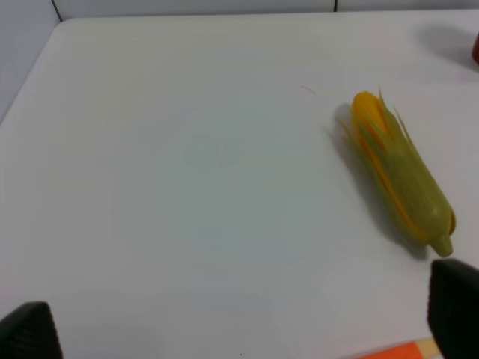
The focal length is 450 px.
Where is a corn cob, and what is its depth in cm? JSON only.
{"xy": [400, 176], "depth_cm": 41.5}
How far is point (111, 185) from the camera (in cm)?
46.7
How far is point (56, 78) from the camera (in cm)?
58.6
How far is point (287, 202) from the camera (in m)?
0.447
